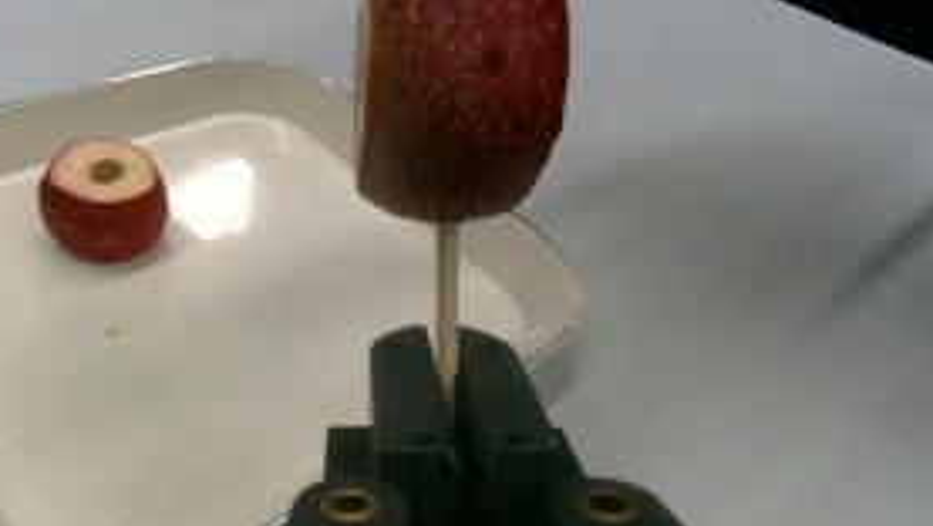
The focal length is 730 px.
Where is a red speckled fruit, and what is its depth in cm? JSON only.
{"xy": [99, 187], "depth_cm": 17.8}
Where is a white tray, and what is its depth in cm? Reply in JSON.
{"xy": [116, 396], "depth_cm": 16.1}
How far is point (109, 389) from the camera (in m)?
0.16
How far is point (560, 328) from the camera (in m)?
0.17
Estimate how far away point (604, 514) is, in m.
0.07
